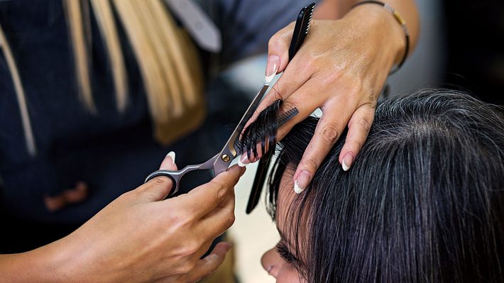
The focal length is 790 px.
Prompt: depth from camera for the black comb at column 287, row 115
Answer in cm. Answer in JSON.
Response: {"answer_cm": 62.7}

Prompt: Is the spot at column 35, row 191 nearer the camera than the silver scissors is? Answer in JSON.
Response: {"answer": false}

Prompt: Straight-line distance, the black comb at column 287, row 115 to the silver scissors at column 219, row 157? Answer in cm. Answer in JSON.
Response: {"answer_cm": 6.4}

Prompt: How far away does the spot at column 9, row 73 sit from the point where this was shot? Answer in cm. Answer in JSON.
Response: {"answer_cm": 78.5}

Prompt: In this image, is the spot at column 151, row 241 over 140 centimetres away from the camera? Answer in JSON.
Response: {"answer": false}

Prompt: How distant is the spot at column 151, row 241 from the spot at column 9, row 73? Answer in cm. Answer in JSON.
Response: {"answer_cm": 29.4}

Prompt: In this picture, how far from the camera is the spot at column 285, row 105? Answer in cm. Answer in JSON.
Response: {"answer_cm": 63.2}

